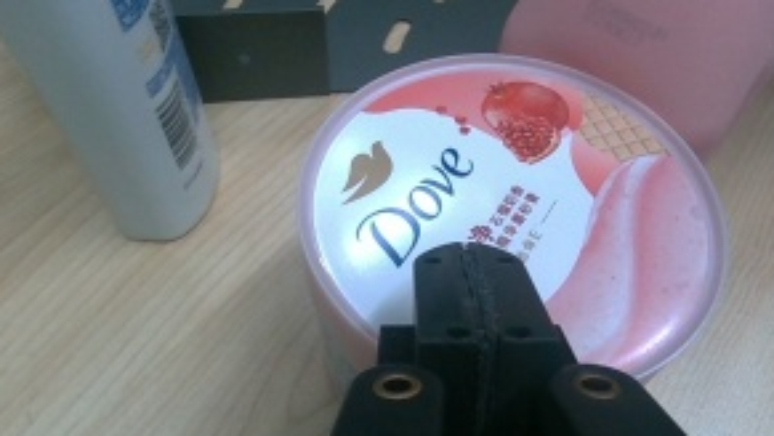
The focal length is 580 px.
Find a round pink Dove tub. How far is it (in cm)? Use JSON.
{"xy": [485, 150], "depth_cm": 12.5}
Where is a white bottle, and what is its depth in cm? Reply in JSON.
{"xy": [75, 9], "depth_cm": 13.1}
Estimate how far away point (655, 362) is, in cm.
9.6
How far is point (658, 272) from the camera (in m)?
0.105
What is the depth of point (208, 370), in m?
0.178
